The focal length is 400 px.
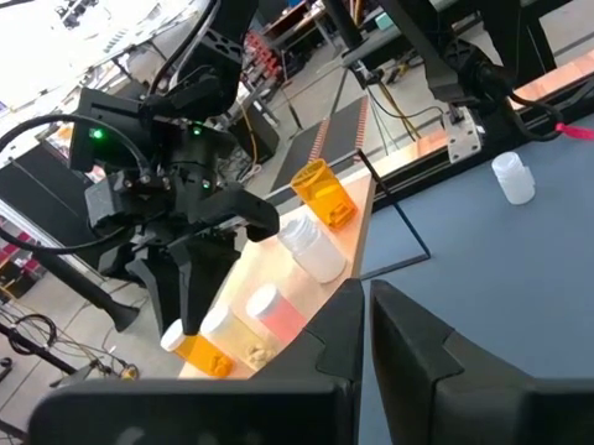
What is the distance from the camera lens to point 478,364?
5.9cm

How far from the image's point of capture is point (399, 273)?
0.53 m

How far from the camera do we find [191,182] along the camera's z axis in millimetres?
376

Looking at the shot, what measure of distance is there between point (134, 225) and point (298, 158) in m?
3.33

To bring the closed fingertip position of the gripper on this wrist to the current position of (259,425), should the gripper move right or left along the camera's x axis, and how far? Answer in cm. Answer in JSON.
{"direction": "left", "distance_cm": 2.3}

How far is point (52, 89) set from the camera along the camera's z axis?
4131 millimetres

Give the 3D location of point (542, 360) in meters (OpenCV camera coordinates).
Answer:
(0.214, 0.121, 0.329)

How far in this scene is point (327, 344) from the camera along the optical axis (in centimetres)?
6.7

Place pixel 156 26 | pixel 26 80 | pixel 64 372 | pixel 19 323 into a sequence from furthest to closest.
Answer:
pixel 156 26, pixel 26 80, pixel 64 372, pixel 19 323

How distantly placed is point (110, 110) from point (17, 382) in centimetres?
429.6

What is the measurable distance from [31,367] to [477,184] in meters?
4.39

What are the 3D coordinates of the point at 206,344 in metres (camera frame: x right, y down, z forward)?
(-0.076, 0.103, 0.345)

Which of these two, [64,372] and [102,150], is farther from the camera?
[64,372]

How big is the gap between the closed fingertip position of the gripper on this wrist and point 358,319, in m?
0.03

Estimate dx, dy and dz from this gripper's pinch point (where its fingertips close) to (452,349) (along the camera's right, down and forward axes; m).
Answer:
(0.006, 0.001, -0.044)

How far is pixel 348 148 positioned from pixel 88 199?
9.433 ft

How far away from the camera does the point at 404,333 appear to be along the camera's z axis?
7.1cm

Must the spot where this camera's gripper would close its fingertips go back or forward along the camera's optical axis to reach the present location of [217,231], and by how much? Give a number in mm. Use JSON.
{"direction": "forward", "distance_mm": 240}

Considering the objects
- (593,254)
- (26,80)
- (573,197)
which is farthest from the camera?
(26,80)

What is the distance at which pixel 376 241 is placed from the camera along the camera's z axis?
2.013ft

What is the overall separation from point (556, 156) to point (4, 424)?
3.44 m

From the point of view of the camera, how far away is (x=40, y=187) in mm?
3861

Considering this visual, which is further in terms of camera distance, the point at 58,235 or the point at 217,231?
the point at 58,235

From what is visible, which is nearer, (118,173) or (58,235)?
(118,173)

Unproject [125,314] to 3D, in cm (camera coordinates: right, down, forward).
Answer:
(-141.7, 76.8, 344.0)

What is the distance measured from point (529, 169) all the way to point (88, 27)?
4795mm

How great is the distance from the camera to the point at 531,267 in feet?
1.32
